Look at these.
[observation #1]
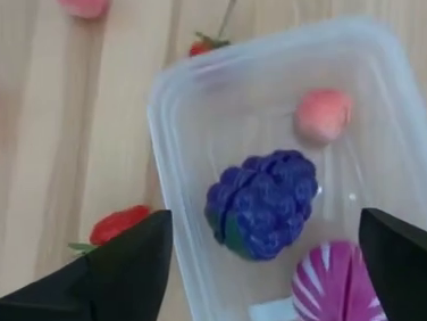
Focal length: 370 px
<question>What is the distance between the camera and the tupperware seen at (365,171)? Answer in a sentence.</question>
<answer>Looking through the camera, the tupperware seen at (365,171) is about 8.2 inches away.</answer>
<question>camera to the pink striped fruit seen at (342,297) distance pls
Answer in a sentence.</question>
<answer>The camera is separated from the pink striped fruit seen at (342,297) by 6.4 inches.</answer>
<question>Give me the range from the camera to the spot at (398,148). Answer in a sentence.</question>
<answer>In camera coordinates, the spot at (398,148) has a depth of 8.2 inches.</answer>
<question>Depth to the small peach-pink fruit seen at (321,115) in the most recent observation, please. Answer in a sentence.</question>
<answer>The estimated depth of the small peach-pink fruit seen at (321,115) in the most recent observation from the camera is 7.4 inches.</answer>
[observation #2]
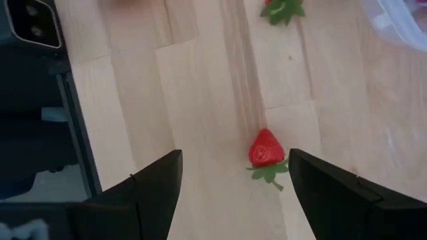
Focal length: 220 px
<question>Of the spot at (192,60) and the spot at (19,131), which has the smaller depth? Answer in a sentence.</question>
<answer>Between the spot at (192,60) and the spot at (19,131), the one that comes first in depth is the spot at (192,60).</answer>
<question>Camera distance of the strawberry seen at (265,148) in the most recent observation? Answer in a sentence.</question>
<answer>Along the camera's viewing axis, the strawberry seen at (265,148) in the most recent observation is 7.3 inches out.</answer>
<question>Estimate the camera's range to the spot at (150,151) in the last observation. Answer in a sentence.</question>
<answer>Relative to the camera, the spot at (150,151) in the last observation sits at a depth of 8.7 inches.</answer>
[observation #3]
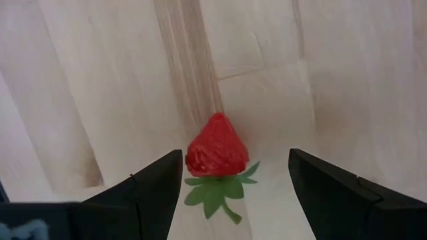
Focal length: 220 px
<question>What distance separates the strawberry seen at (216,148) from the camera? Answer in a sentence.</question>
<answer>Along the camera's viewing axis, the strawberry seen at (216,148) is 4.0 inches out.</answer>
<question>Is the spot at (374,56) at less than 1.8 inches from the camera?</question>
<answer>No.</answer>
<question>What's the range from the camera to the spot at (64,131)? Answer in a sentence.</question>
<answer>Measured from the camera, the spot at (64,131) is 5.7 inches away.</answer>
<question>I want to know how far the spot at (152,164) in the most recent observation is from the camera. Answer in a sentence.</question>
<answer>The spot at (152,164) in the most recent observation is at a depth of 3.3 inches.</answer>
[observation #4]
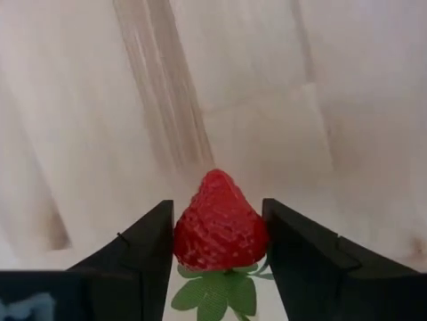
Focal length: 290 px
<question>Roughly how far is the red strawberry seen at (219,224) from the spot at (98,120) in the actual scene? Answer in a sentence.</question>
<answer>The vector from the red strawberry seen at (219,224) to the spot at (98,120) has a length of 3.2 inches.</answer>
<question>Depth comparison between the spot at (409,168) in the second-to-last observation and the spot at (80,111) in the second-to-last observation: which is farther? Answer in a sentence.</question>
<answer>Checking the spot at (409,168) in the second-to-last observation against the spot at (80,111) in the second-to-last observation, the farther from the camera turns out to be the spot at (80,111) in the second-to-last observation.</answer>
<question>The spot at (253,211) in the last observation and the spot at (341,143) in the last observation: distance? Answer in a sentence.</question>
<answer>The direct distance between the spot at (253,211) in the last observation and the spot at (341,143) in the last observation works out to 1.9 inches.</answer>
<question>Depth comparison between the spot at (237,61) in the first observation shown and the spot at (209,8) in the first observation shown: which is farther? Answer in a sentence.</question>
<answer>Comparing the spot at (209,8) in the first observation shown and the spot at (237,61) in the first observation shown, the more distant object is the spot at (209,8) in the first observation shown.</answer>
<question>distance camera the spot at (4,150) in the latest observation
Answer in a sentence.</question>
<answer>The z-distance from the camera to the spot at (4,150) in the latest observation is 5.8 inches.</answer>
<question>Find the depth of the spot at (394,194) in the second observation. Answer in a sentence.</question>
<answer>The spot at (394,194) in the second observation appears at a camera distance of 2.4 inches.</answer>
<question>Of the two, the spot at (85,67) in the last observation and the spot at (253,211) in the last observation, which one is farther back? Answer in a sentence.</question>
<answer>Of the spot at (85,67) in the last observation and the spot at (253,211) in the last observation, the one sitting further away is the spot at (85,67) in the last observation.</answer>
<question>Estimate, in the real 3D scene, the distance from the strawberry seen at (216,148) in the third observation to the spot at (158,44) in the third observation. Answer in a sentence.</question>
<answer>In the real scene, the strawberry seen at (216,148) in the third observation and the spot at (158,44) in the third observation are separated by 2.6 inches, point to point.</answer>
